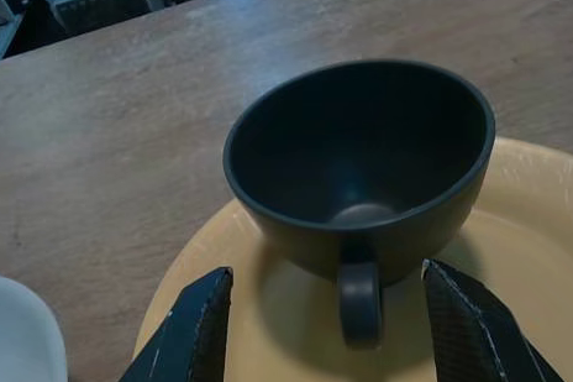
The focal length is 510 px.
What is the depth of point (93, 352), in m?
0.243
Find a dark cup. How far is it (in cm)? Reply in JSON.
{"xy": [359, 163], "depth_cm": 24.5}
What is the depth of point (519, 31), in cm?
35.5
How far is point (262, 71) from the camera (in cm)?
40.1
